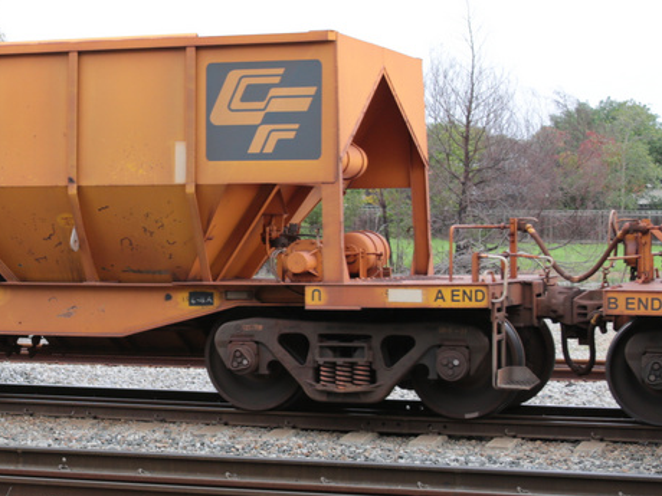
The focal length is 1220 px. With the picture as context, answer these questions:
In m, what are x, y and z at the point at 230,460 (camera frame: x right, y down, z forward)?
(-0.67, 1.42, 8.16)

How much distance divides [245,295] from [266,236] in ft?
2.65

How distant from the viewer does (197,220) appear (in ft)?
34.3

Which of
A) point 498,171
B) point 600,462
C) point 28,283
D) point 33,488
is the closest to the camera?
point 33,488

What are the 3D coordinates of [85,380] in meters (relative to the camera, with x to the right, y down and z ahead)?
(-2.81, 1.53, 13.77)

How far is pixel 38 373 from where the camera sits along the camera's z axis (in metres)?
14.3

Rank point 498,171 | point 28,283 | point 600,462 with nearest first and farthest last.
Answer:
point 600,462 → point 28,283 → point 498,171

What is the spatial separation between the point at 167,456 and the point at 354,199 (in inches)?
680

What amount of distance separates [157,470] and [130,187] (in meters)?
3.10

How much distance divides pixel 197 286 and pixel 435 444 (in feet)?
7.86

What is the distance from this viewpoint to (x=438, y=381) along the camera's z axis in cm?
1055

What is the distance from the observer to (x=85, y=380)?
13.8 meters

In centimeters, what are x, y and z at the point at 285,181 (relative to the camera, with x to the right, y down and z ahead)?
(-39, -56, 1035)

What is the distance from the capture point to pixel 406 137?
12294 millimetres

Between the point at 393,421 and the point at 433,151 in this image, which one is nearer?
the point at 393,421

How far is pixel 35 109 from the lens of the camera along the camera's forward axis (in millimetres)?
10656

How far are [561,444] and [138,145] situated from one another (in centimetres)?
420

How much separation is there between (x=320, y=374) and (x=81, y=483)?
3.20 metres

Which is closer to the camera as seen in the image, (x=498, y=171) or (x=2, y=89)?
(x=2, y=89)

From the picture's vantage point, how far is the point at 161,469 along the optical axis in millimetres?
8212

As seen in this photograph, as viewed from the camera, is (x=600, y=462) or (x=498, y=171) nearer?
(x=600, y=462)

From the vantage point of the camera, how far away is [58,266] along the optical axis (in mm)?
11024

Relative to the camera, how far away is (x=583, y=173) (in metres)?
50.6
